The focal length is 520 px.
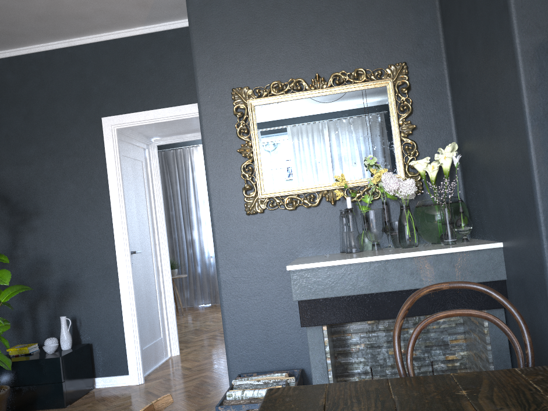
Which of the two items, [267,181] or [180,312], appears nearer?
[267,181]

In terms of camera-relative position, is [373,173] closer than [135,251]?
Yes

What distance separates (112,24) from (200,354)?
3.18m

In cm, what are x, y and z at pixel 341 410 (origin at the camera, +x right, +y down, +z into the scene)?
(15, 46, 116)

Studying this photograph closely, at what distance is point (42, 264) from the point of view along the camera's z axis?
4.51 m

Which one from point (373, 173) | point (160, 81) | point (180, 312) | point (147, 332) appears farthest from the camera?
point (180, 312)

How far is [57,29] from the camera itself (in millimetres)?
4301

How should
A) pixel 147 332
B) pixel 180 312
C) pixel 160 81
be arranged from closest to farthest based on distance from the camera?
pixel 160 81 → pixel 147 332 → pixel 180 312

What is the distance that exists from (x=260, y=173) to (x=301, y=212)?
0.34 meters

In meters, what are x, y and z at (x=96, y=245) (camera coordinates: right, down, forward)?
(-1.52, 0.35, 4.45)

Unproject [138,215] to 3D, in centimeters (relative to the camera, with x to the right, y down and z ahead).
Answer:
(-128, 9, 492)

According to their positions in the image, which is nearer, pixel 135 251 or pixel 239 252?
pixel 239 252

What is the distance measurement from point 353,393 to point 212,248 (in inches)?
307

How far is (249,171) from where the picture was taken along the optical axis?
3088 millimetres

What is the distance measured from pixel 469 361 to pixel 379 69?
1.73 meters

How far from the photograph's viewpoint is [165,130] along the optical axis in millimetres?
4993

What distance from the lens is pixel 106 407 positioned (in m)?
3.79

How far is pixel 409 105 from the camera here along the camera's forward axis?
9.74ft

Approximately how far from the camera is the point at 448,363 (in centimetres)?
289

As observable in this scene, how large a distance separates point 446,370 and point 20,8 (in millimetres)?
3849

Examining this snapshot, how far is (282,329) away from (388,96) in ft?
4.94

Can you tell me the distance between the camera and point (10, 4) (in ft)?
12.5

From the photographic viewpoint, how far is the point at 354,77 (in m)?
3.02
